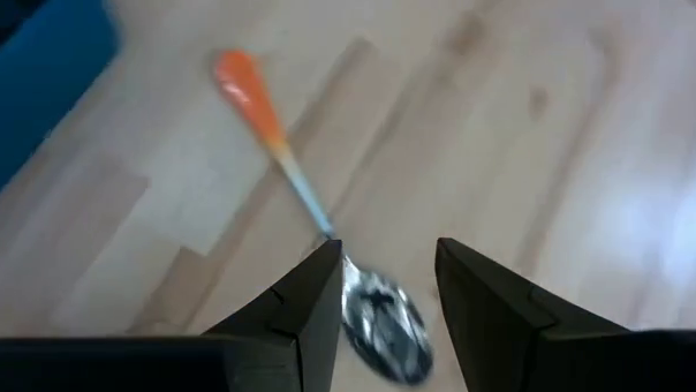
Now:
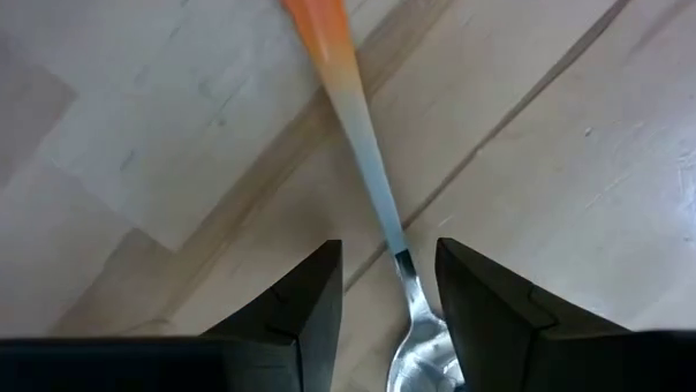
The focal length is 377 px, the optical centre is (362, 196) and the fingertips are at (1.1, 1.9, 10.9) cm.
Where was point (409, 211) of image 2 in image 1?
[329, 210]
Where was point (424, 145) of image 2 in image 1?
[329, 175]
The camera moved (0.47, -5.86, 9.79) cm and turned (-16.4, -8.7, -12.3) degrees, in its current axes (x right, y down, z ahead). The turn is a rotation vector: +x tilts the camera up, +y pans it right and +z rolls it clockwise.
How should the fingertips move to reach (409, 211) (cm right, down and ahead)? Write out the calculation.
In image 1: (329, 210)
Lens distortion: small
Without the rotation = (329, 210) rotated by (16.4, 8.7, 12.3) degrees = (396, 99)
Parallax in y = 99 - 211 = -112 px
Pixels from centre = 99 - 196 = -97 px
Depth = (focal length · move down - pixels from centre · move ahead) / parallax = (377 · (-5.86) - (-97) · 9.79) / (-112) = (-2209.22 - (-949.63)) / (-112) = -1259.59 / (-112) = 11.2 cm
Right of the camera = (x - centre x) · depth / focal length = (409 - 362) · 11.2 / 377 = 1.4 cm
Down from the camera = (y - centre y) · depth / focal length = (211 - 196) · 11.2 / 377 = 0.4 cm
Offset = (right, down, depth) - fingertips = (1.4, 0.4, 11.2) - (1.1, 1.9, 10.9) = (0.3, -1.5, 0.3) cm
Between the fingers? maybe
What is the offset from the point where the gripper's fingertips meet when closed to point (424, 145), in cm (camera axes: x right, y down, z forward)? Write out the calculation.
In image 1: (329, 175)
Lens distortion: small
Without the rotation = (329, 175) rotated by (16.4, 8.7, 12.3) degrees = (404, 62)
Parallax in y = 62 - 145 = -83 px
Pixels from centre = 62 - 196 = -134 px
Depth = (focal length · move down - pixels from centre · move ahead) / parallax = (377 · (-5.86) - (-134) · 9.79) / (-83) = (-2209.22 - (-1311.86)) / (-83) = -897.36 / (-83) = 10.8 cm
Right of the camera = (x - centre x) · depth / focal length = (424 - 362) · 10.8 / 377 = 1.8 cm
Down from the camera = (y - centre y) · depth / focal length = (145 - 196) · 10.8 / 377 = -1.5 cm
Offset = (right, down, depth) - fingertips = (1.8, -1.5, 10.8) - (1.1, 1.9, 10.9) = (0.7, -3.4, -0.1) cm
Between the fingers? no
